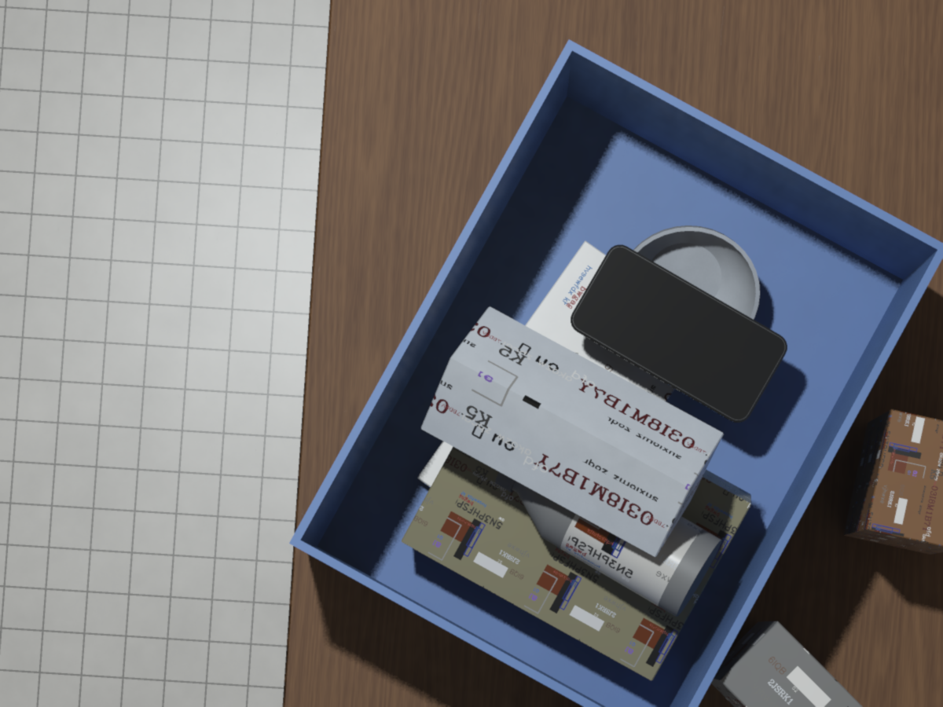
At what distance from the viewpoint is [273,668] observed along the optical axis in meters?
3.470

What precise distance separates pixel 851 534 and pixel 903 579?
68 millimetres

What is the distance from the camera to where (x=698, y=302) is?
2.605 metres

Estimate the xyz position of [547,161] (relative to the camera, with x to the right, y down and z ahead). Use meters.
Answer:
(0.057, -0.145, 2.704)

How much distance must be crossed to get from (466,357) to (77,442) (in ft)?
3.533

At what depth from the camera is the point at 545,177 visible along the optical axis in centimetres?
270.3

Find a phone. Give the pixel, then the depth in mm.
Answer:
(678, 333), 2604 mm

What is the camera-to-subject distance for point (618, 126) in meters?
2.706

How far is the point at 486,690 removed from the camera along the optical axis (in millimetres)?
2678

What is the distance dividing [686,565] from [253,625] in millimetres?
1029

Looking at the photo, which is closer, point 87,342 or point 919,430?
point 919,430

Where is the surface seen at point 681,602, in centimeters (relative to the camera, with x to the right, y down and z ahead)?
(14.8, 17.5, 252.3)

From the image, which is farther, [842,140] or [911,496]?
[842,140]

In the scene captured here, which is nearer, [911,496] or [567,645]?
[911,496]

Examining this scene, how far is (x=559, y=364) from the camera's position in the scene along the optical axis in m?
2.511

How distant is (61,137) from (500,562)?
106.5 centimetres

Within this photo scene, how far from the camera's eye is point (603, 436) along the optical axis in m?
2.469

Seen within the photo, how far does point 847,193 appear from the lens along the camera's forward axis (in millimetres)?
2482
